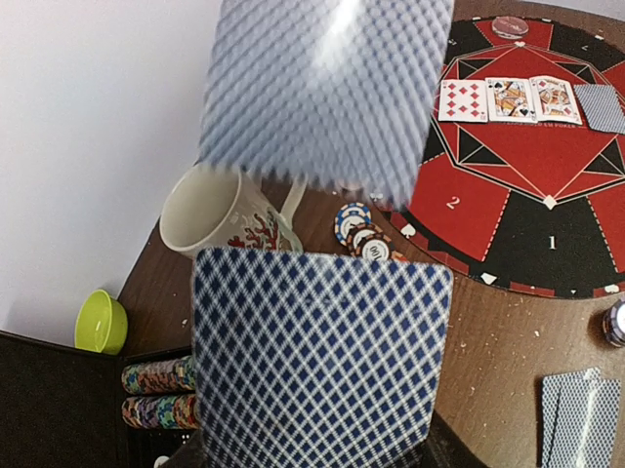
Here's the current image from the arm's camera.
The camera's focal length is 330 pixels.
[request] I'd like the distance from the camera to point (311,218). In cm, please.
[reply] 38.3 centimetres
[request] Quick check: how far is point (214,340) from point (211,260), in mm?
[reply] 17 millimetres
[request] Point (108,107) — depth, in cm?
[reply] 38.7 centimetres
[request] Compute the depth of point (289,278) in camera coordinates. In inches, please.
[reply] 2.6 inches
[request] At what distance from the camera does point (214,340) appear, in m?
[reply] 0.065 metres
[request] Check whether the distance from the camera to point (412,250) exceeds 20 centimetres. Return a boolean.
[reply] True
